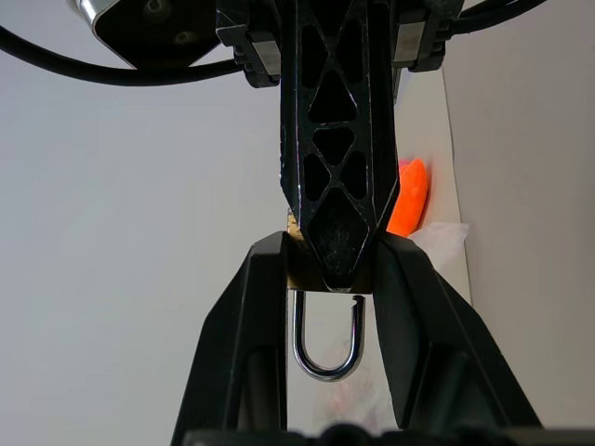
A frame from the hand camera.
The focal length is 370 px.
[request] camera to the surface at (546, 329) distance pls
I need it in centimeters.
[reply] That's 20.8 cm.
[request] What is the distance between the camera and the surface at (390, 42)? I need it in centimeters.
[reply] Looks like 9.7 cm.
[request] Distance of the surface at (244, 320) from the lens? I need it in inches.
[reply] I'd say 2.5 in.
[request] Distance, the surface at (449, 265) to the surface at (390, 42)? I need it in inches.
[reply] roughly 9.5 in
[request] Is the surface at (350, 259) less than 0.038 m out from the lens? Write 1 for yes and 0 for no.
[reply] 0
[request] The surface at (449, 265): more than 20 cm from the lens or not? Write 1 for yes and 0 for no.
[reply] 1
